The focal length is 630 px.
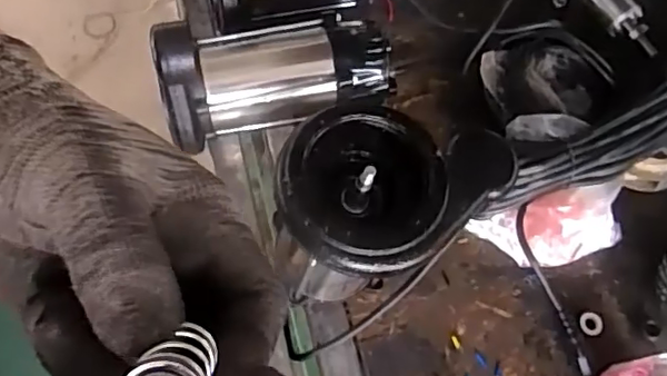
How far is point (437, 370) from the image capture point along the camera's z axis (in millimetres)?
615

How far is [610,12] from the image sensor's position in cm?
74.6

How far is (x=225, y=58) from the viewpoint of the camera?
25.11 inches

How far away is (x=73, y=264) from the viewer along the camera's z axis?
17.6 cm

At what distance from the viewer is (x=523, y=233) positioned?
0.629 meters

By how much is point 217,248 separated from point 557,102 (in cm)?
54.3

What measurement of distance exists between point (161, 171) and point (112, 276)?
5.1 cm

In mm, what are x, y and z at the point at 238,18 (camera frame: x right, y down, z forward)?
(-108, -192, 712)

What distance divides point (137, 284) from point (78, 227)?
0.024 m

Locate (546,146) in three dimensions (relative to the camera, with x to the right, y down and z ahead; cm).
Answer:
(20.9, -4.1, 62.2)

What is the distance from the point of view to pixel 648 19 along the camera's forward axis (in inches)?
28.97

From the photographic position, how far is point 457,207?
0.428 metres

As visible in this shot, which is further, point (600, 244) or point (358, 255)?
point (600, 244)

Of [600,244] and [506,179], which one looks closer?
[506,179]

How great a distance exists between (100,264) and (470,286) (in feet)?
1.705

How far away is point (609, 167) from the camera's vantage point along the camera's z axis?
0.620m

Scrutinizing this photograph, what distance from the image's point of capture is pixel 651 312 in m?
0.645

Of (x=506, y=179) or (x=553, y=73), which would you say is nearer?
(x=506, y=179)

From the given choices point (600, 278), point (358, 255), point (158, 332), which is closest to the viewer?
point (158, 332)

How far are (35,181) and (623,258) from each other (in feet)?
2.082

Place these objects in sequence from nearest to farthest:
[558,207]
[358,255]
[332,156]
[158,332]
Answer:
[158,332] < [358,255] < [332,156] < [558,207]

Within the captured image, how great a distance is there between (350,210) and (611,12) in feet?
1.564

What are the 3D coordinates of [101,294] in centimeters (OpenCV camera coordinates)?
(-6.4, 2.9, 17.4)
